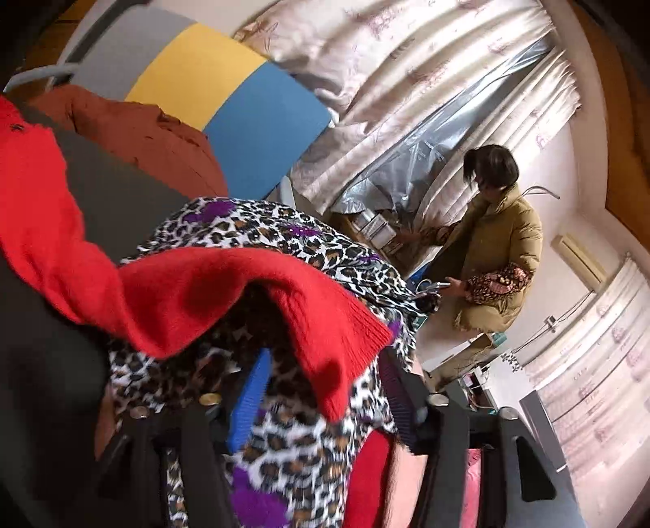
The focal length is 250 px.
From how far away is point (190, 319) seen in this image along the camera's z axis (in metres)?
0.109

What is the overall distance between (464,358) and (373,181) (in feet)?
6.718

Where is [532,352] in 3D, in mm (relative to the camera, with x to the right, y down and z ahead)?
(2099, 691, 1798)

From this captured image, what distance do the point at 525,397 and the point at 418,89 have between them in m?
2.519

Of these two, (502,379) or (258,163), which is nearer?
(258,163)

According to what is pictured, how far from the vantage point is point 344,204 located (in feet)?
3.791

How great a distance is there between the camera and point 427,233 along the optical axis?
130.7 cm

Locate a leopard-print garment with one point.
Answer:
(293, 244)

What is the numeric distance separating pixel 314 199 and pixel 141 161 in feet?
2.699

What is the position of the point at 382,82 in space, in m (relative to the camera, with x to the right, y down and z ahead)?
(0.251, -0.874, 0.799)

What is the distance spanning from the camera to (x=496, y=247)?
2.494ft

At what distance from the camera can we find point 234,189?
0.841 m

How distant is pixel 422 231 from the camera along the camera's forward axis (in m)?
1.323

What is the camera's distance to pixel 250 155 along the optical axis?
0.794 meters

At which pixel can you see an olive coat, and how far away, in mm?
[496,252], 762 mm

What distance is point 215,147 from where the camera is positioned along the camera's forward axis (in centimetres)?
72.9

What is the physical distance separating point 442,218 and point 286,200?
895 mm

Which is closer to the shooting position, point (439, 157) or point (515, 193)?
point (515, 193)

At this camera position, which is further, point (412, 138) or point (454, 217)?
point (454, 217)
